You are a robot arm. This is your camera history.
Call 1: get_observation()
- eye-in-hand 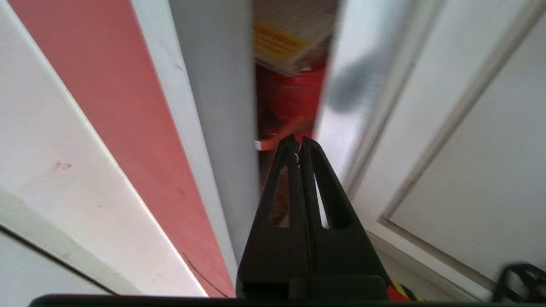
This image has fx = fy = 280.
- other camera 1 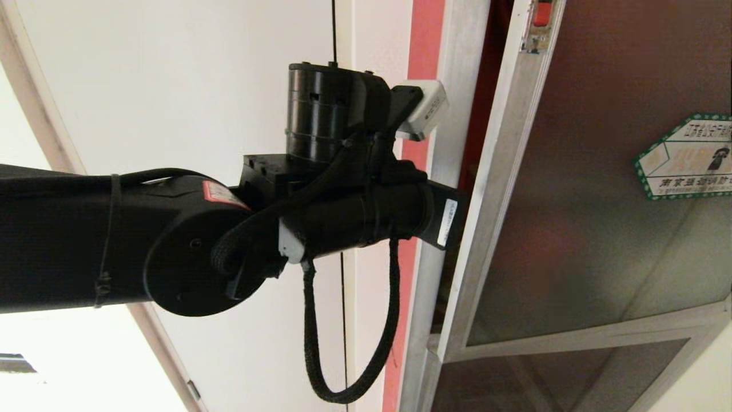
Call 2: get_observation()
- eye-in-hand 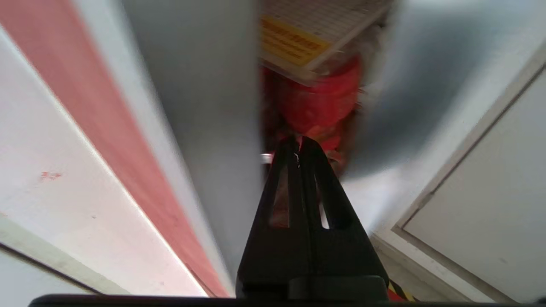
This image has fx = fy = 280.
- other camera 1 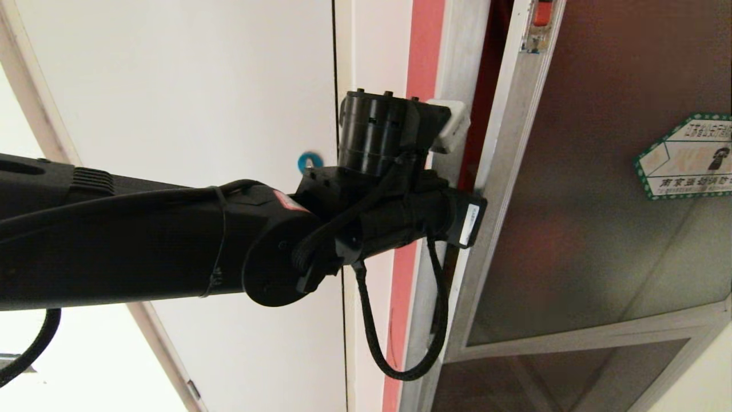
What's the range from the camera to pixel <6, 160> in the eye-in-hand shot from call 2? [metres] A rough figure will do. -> 0.21 metres
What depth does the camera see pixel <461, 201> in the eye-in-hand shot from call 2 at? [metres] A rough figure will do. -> 0.89 metres
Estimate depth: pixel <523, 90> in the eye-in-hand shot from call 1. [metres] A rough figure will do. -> 0.65 metres
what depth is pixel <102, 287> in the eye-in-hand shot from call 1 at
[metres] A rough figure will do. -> 0.43 metres
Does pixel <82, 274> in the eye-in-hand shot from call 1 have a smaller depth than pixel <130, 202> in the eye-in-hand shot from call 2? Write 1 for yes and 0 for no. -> 0
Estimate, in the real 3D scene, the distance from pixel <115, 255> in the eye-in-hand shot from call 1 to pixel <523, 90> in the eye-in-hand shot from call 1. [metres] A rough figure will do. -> 0.90 metres
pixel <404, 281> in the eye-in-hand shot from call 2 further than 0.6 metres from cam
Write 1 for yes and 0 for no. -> 1
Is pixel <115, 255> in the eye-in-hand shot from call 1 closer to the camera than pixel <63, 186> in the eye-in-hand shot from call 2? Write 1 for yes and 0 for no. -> 0
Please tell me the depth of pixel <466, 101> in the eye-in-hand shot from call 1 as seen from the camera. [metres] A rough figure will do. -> 0.72 metres
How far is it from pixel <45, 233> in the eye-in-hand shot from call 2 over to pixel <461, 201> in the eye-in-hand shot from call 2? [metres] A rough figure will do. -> 1.04 metres
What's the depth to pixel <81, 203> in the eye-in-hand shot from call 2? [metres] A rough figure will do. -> 0.28 metres
